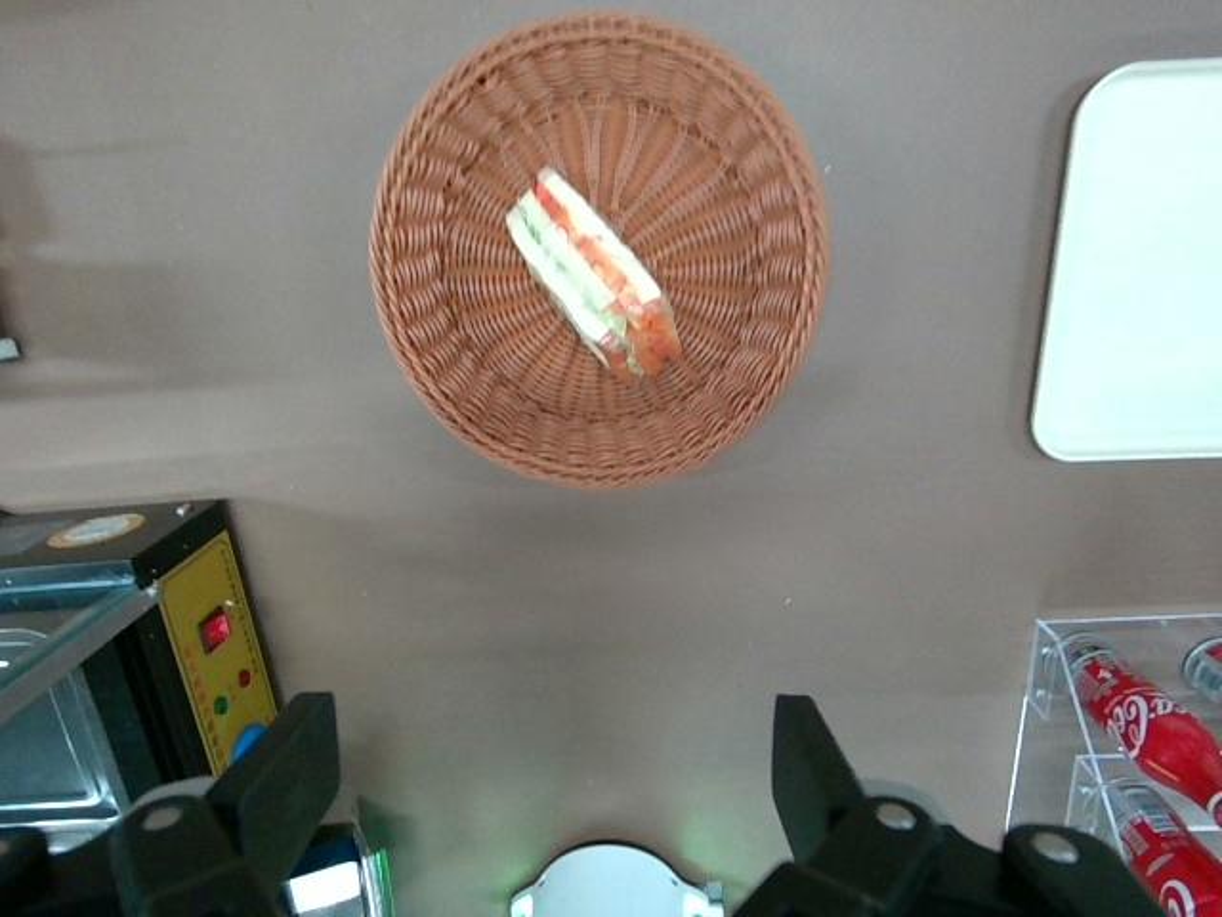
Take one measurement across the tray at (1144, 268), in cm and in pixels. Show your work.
Physical span ≈ 27.0 cm
Edge pixels: (1125, 65), (1125, 459)
Apparent span = 459 - 65 = 394 px
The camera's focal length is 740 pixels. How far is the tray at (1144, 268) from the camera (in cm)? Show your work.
Depth = focal length × physical span / apparent span = 740 × 27.0 / 394 = 50.7 cm
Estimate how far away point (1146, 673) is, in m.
0.615
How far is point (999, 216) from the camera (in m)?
0.508
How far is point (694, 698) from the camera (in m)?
0.639
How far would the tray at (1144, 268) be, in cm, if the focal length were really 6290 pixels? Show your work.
Depth = focal length × physical span / apparent span = 6290 × 27.0 / 394 = 431.0 cm
